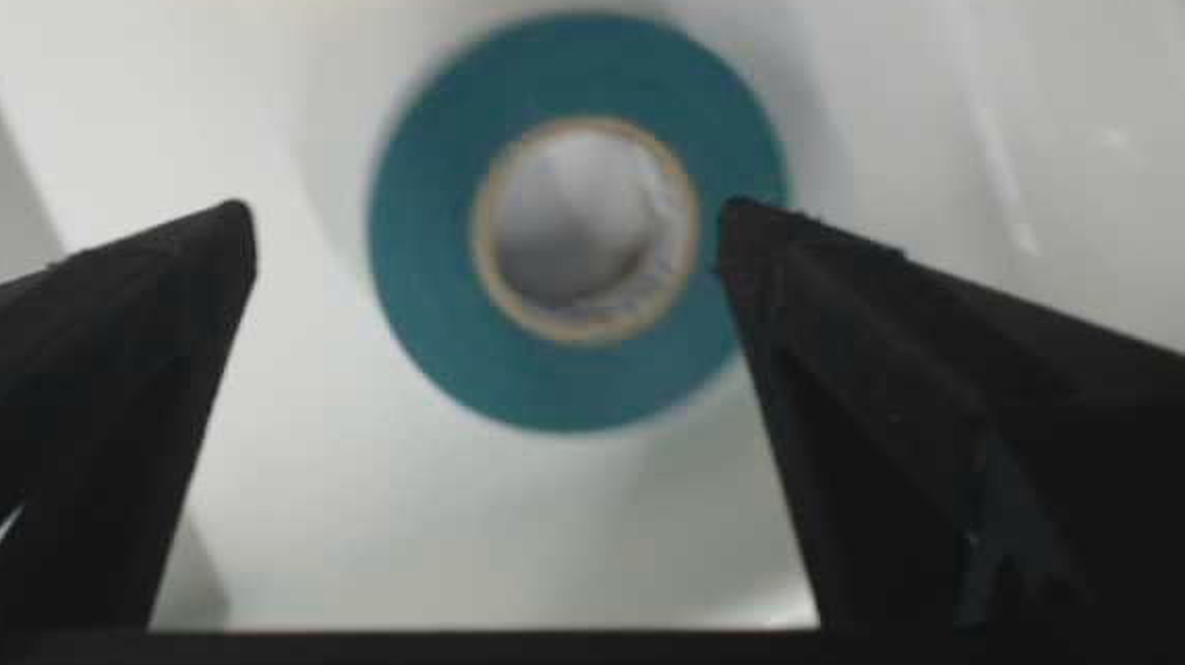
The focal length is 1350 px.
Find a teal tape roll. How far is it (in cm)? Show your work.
Position in the image: (589, 65)
Edge pixels: (504, 421), (635, 19)
Size in the image = sqrt((635 - 504)**2 + (421 - 19)**2) = 423 px
Real size ~ 6.8 cm
Distance = focal length * real size / size in the image = 1350 * 6.8 / 423 = 21.7 cm
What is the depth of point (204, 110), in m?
0.225
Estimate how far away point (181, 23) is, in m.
0.222
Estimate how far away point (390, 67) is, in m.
0.227
